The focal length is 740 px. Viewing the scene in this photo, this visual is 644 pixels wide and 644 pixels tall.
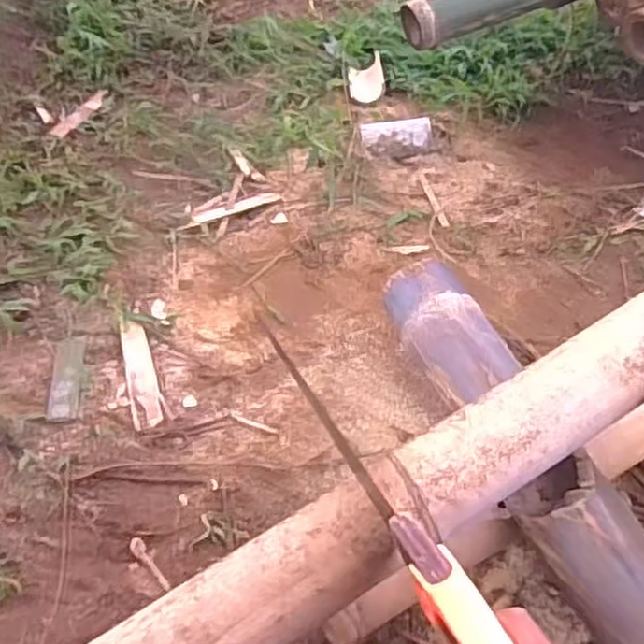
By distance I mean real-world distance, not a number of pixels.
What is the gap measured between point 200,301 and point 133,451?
0.28 m

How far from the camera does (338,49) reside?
5.421 feet

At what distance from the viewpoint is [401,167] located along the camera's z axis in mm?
1367

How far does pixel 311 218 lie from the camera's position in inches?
50.27

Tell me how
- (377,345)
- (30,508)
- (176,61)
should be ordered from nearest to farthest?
(30,508) < (377,345) < (176,61)

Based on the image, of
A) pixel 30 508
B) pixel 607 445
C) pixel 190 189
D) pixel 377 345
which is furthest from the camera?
pixel 190 189

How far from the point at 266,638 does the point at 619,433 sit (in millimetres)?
451

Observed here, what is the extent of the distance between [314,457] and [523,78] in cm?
99.0

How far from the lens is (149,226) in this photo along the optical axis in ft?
4.20

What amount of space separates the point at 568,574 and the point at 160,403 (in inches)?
22.28

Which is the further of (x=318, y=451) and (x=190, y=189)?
(x=190, y=189)

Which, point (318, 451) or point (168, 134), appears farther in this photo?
point (168, 134)

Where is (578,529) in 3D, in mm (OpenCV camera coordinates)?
(237, 191, 675)

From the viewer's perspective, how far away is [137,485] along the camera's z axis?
0.93 metres

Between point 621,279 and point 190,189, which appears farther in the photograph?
point 190,189

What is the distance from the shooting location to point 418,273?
893 millimetres

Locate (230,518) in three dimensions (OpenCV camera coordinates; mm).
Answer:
(-101, 222, 885)

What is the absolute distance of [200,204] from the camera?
133.2 cm

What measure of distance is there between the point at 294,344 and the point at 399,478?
1.511 feet

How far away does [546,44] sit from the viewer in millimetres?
1553

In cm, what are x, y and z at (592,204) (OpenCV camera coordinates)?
(46.4, -20.3, 122.0)

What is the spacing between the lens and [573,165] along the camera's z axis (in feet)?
4.33

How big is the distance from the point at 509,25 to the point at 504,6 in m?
0.37
